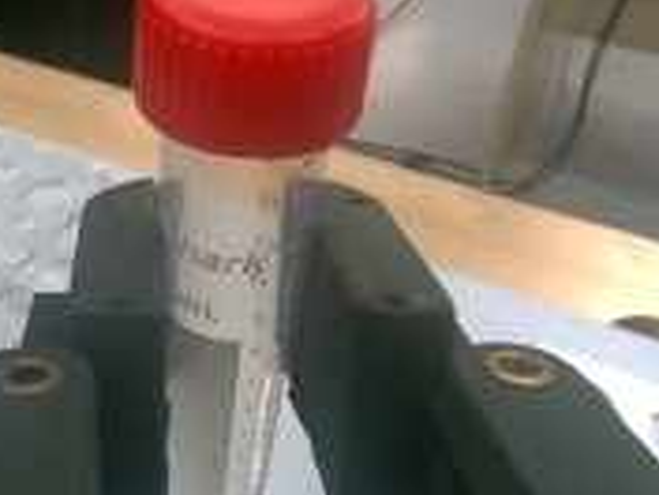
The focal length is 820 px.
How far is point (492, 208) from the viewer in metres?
0.45

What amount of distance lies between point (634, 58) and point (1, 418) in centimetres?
236.2

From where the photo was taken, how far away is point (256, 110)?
2.83 inches

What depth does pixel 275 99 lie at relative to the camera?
7.2 centimetres

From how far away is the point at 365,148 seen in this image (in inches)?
69.70

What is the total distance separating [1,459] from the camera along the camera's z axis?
0.06 m

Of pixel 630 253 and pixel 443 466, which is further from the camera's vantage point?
pixel 630 253

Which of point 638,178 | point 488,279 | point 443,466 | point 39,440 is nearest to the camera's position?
point 39,440

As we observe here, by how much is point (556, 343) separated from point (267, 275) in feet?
0.91

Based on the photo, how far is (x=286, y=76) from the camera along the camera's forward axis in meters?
0.07

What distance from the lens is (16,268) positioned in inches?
9.38

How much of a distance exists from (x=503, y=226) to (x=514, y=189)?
4.172 feet

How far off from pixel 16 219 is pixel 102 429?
19.7cm

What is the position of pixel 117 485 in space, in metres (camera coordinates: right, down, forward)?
(-0.021, 0.024, 0.079)

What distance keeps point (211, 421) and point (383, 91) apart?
6.328 feet

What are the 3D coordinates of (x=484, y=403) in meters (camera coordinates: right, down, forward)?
(0.013, 0.013, 0.074)

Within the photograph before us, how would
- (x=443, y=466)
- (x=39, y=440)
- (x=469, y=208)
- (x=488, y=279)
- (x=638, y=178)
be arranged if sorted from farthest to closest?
(x=638, y=178)
(x=469, y=208)
(x=488, y=279)
(x=443, y=466)
(x=39, y=440)

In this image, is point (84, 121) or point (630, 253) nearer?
point (630, 253)

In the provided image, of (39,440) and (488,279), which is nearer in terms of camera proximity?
(39,440)

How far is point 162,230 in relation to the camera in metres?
0.09

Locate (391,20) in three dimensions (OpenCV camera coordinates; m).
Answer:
(0.158, -0.621, 2.317)

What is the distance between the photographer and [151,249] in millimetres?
88

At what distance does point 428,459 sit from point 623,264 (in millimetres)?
364
